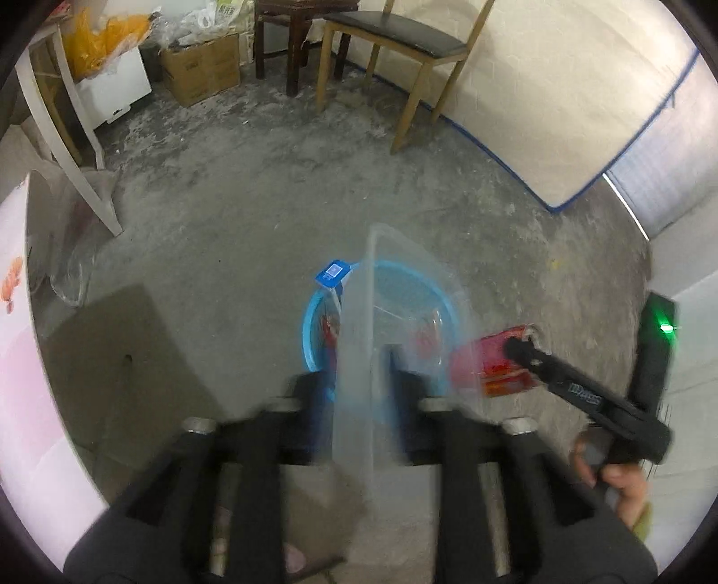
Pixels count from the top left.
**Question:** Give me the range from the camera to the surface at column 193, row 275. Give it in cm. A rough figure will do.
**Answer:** Looks like 61 centimeters.

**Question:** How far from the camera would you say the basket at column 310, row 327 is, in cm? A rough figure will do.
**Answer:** That's 40 centimeters.

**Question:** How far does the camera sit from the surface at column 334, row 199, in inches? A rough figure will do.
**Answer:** 30 inches from the camera.

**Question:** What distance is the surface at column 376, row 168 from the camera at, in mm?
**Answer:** The camera is 846 millimeters from the surface at column 376, row 168.

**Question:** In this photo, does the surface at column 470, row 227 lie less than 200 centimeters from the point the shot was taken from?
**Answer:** yep

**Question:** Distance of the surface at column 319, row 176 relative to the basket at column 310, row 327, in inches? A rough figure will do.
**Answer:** About 22 inches, straight-line.

